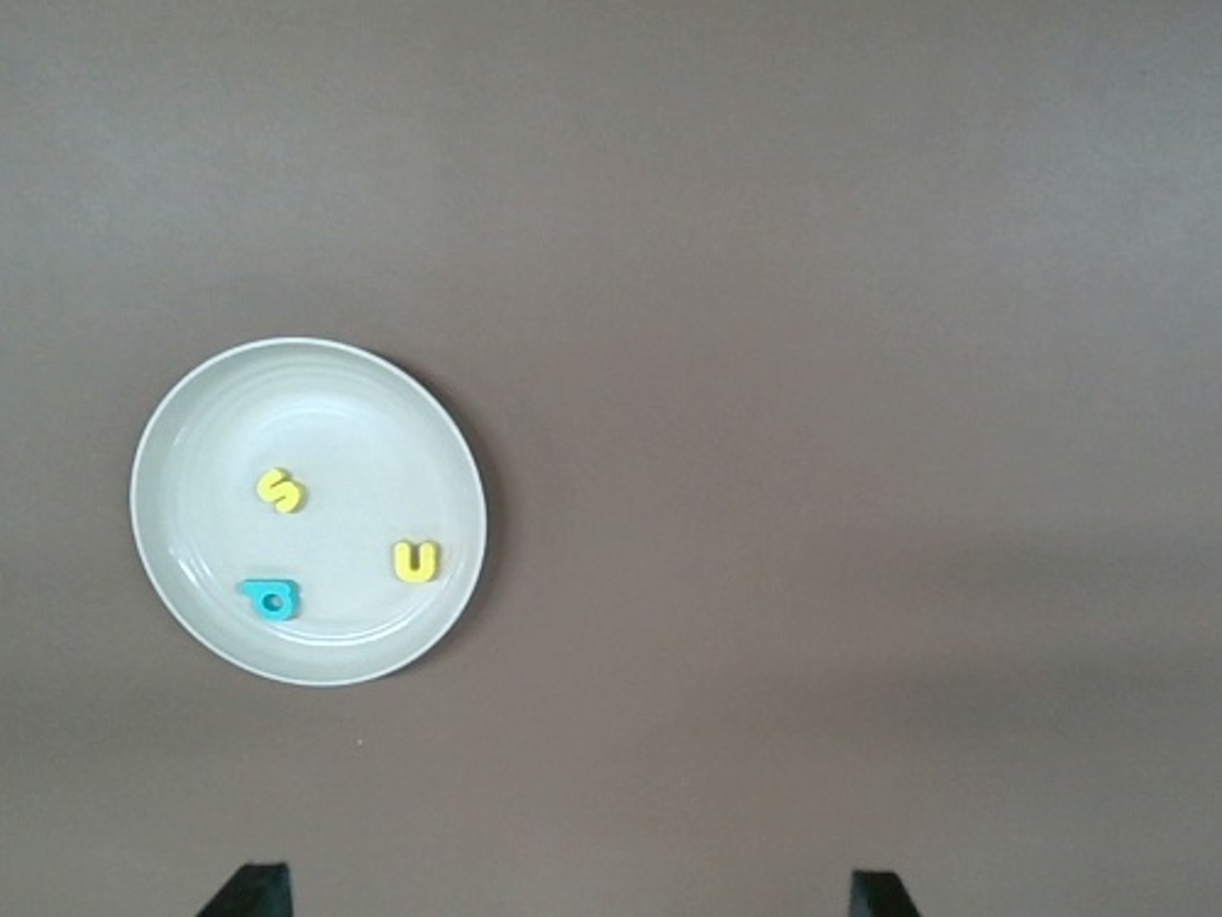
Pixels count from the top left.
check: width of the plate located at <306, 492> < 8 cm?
no
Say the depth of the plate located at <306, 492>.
54.3 cm.
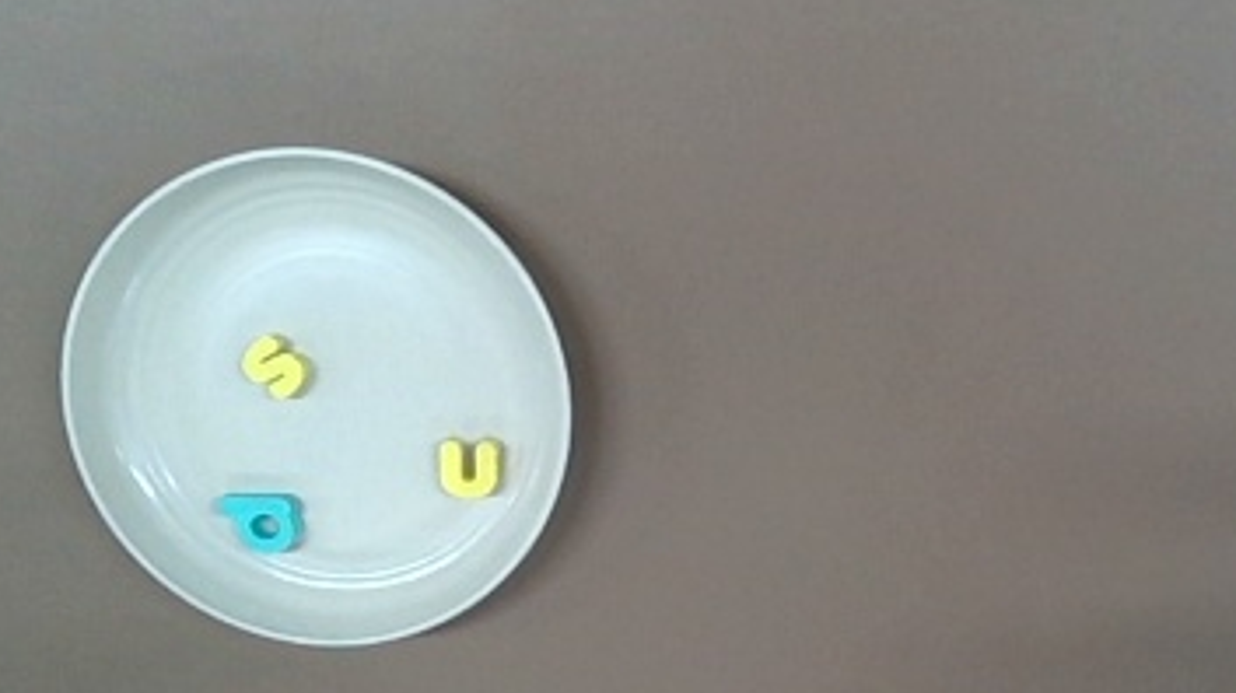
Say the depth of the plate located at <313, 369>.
54.3 cm.
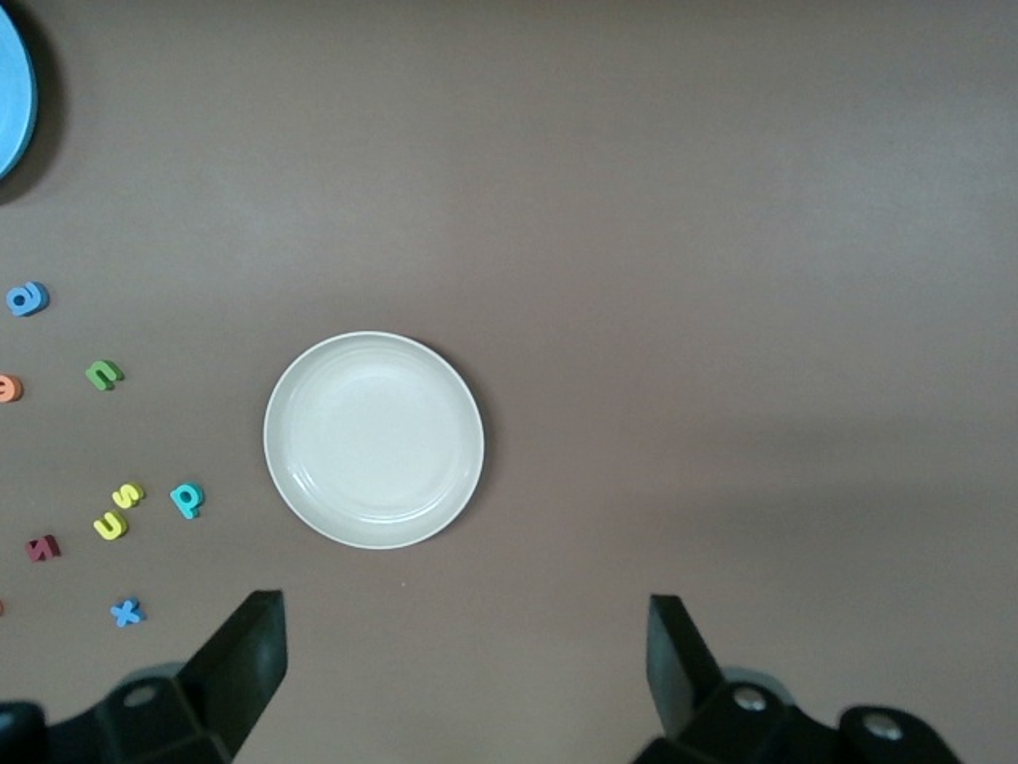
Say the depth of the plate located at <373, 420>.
56.4 cm.
